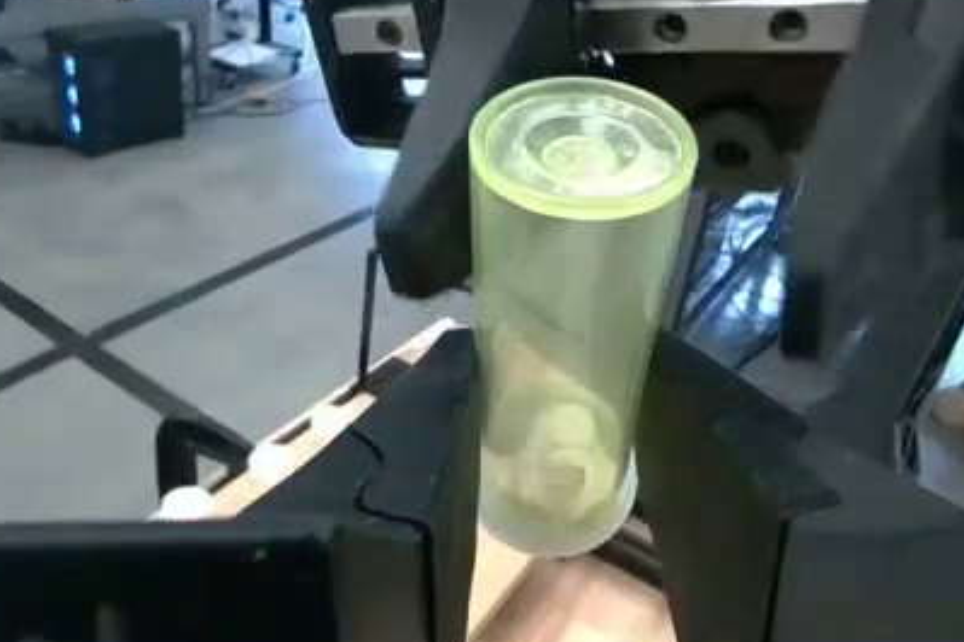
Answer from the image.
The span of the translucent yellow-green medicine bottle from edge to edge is 2.1 centimeters.
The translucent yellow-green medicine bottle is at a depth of 8.2 centimeters.
